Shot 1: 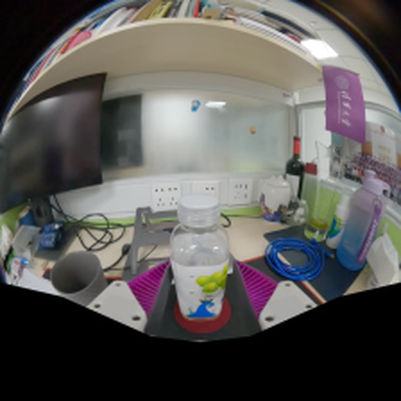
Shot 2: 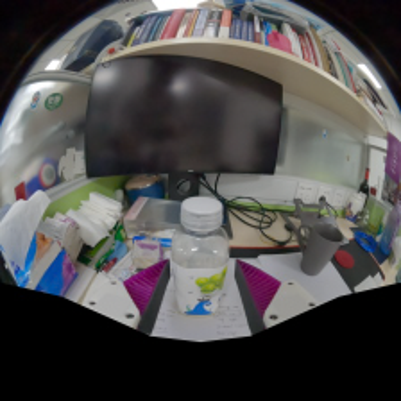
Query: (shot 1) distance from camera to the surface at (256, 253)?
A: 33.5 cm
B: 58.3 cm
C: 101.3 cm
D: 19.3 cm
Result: A
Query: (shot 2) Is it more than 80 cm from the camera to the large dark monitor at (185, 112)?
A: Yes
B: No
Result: B
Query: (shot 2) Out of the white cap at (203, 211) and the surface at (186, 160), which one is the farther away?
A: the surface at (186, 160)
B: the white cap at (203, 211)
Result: A
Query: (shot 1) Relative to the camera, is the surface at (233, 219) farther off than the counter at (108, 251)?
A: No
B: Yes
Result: B
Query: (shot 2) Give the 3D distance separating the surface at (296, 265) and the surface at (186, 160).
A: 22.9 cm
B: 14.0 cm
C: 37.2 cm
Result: C
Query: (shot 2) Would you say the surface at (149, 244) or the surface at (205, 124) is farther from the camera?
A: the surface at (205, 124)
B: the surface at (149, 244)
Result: A
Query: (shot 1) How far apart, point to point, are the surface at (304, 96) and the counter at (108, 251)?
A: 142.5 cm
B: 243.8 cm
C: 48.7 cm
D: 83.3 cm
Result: D
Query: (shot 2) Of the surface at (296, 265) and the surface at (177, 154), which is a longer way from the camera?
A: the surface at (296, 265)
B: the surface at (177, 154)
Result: B
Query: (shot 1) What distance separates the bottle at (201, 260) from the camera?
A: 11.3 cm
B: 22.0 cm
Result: A
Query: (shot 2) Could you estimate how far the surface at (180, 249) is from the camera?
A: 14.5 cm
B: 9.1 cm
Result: A
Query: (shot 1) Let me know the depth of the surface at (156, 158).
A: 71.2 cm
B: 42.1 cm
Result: B
